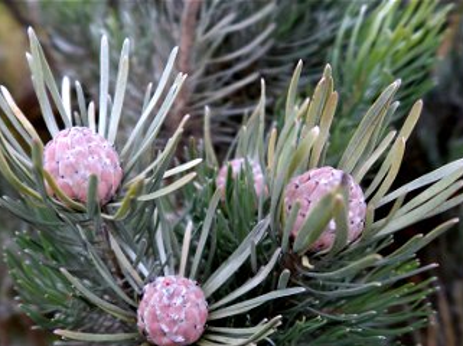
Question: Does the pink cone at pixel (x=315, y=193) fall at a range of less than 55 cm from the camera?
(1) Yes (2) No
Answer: 1

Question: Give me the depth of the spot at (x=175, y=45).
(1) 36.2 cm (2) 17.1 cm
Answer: 1

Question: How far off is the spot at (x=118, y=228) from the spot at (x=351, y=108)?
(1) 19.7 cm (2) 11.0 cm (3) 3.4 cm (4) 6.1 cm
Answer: 2

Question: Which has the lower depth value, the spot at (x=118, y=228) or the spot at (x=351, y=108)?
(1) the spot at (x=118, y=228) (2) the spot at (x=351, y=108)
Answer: 1

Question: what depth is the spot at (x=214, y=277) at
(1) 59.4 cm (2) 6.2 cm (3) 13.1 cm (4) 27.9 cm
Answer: 4

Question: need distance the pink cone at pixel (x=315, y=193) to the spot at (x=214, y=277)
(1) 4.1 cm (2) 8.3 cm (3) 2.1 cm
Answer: 1

